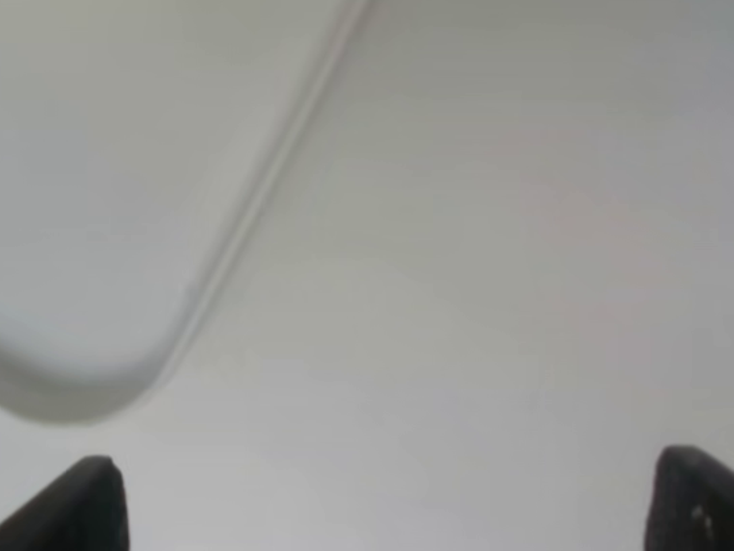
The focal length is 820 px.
the depth at point (142, 187)?

23.4 centimetres from the camera.

What distance is there between point (142, 187) and point (278, 187)?

Best guess: 3.9 centimetres.

Can you tell how far point (70, 309) is from the camera?

The camera is 24.1 centimetres from point (70, 309).

Distance of point (267, 450) from the lens?

I'd say 25.0 centimetres.

What depth does the camera see point (278, 187) at?

Somewhere near 23.3 centimetres.

How far does point (383, 469) lie from the point of view of this shot?

Its depth is about 25.1 centimetres.

